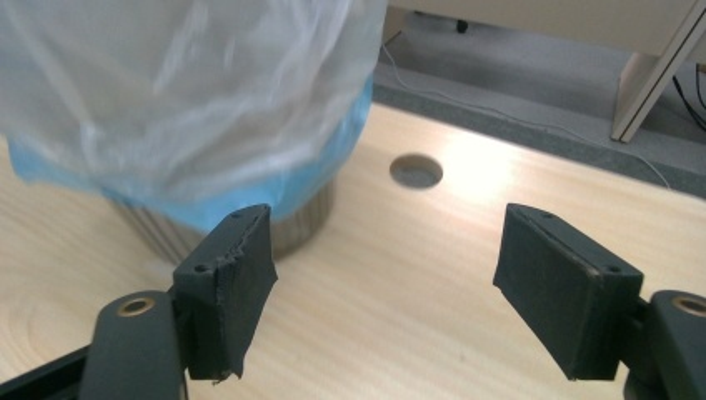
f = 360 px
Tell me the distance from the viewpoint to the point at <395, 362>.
22.4cm
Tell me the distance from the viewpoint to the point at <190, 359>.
6.9cm
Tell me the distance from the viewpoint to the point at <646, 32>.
114.3cm
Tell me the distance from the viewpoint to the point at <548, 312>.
7.8cm
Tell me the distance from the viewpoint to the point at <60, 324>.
24.5cm
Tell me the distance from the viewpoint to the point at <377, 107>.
41.4cm
